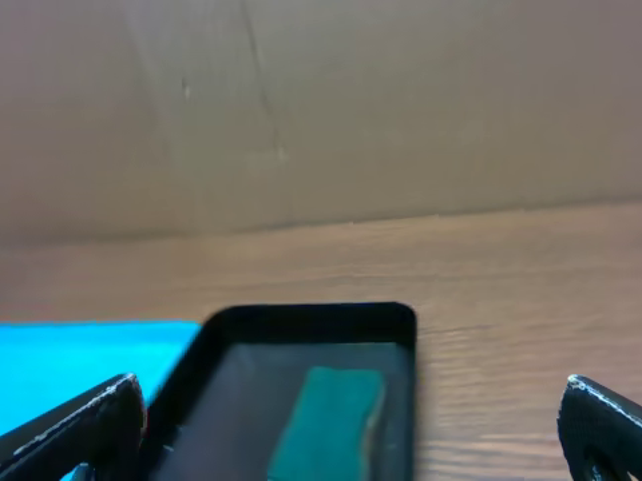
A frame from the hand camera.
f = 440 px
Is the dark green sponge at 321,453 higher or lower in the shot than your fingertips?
In the shot, the dark green sponge at 321,453 appears lower than the fingertips.

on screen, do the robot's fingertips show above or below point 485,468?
In the image, the robot's fingertips are above point 485,468.

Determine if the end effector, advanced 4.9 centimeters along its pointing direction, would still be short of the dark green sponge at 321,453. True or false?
True.

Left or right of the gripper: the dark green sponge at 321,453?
Left for the dark green sponge at 321,453.

